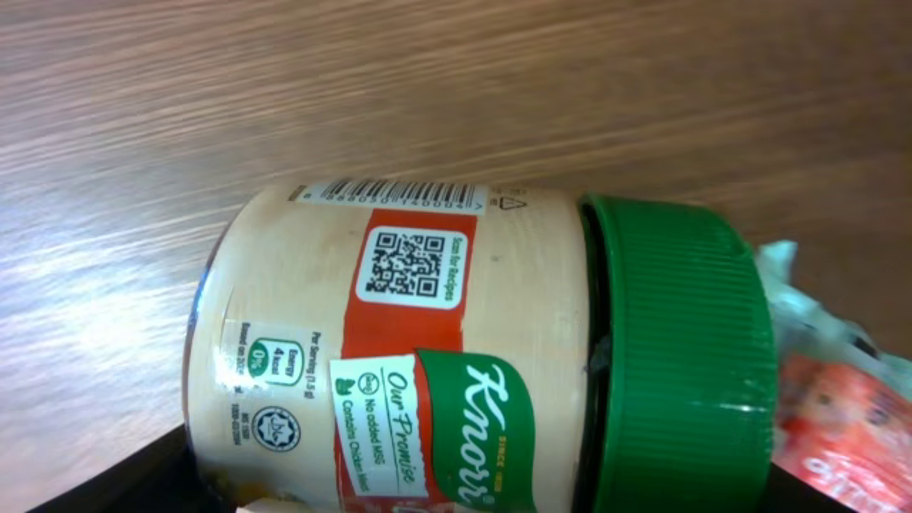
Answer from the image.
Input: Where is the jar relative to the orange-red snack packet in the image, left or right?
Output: left
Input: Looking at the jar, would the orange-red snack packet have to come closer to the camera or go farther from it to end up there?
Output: closer
